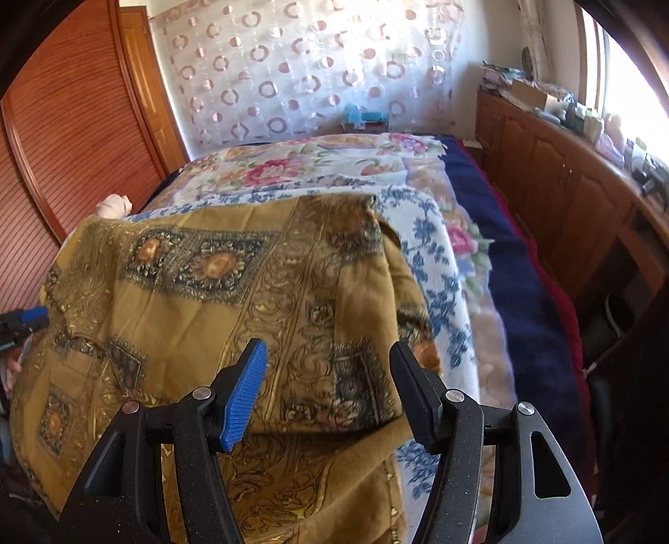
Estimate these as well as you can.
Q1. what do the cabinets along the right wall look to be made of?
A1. Brown wood, or a wood-look finish

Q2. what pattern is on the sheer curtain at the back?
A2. It has rows of circles, some open rings and some filled dots, in brownish-pink tones.

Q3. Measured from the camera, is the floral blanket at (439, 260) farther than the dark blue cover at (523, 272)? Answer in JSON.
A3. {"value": false}

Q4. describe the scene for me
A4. It's a bedroom seen past black gripper jaws, with a shiny gold-brown patterned cloth bunched up in front of them. Behind it is a bed layered with floral fabrics and a dark blue cover. A patterned curtain hangs at the back, and a cluttered wooden counter with cabinets runs along the right by a bright window.

